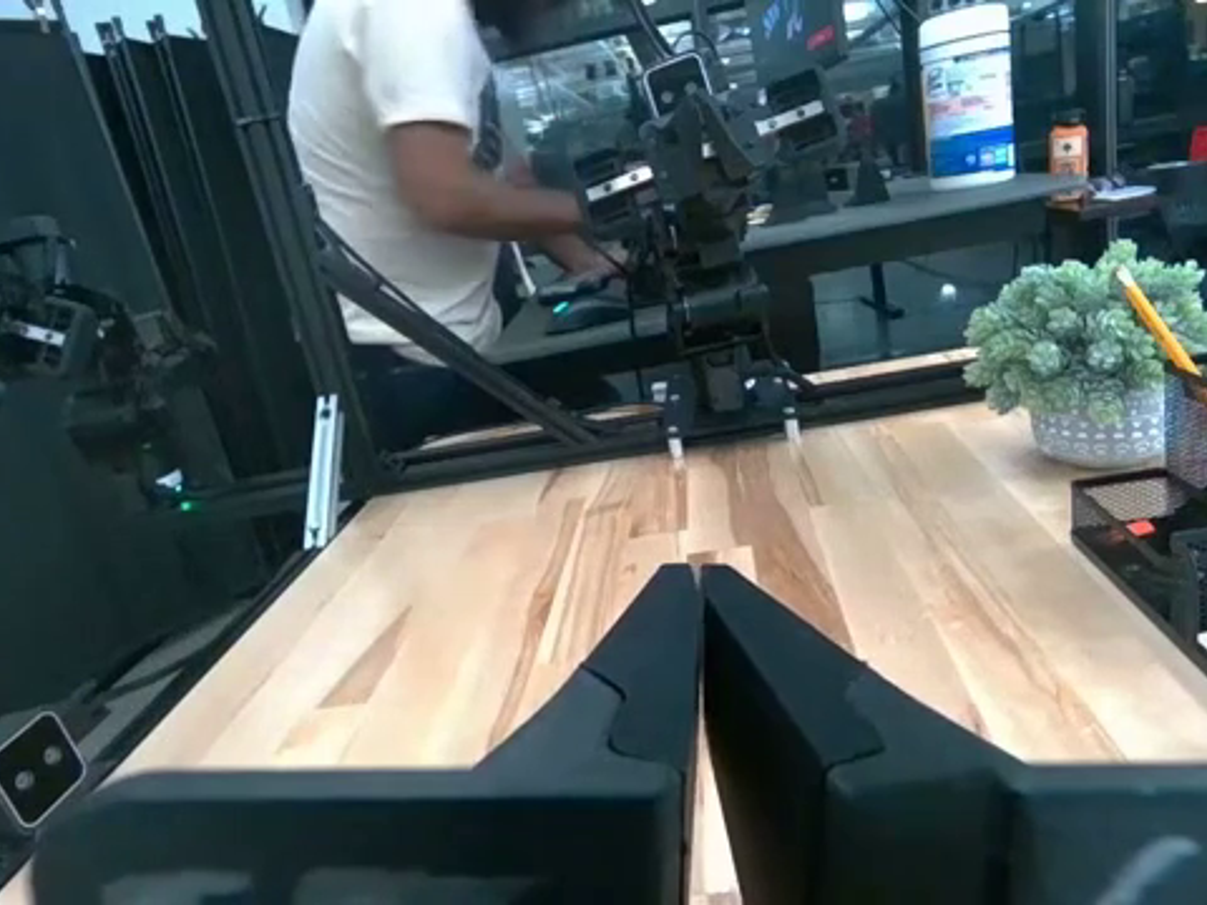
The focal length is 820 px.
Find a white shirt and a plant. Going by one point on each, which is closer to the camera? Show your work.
White shirt: pixel (393, 61), depth ≈ 99.1 cm
Plant: pixel (1069, 353), depth ≈ 50.2 cm
Comparison: 50.2 < 99.1
Answer: plant
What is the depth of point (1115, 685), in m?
0.351
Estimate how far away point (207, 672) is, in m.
0.522
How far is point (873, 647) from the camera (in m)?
0.412
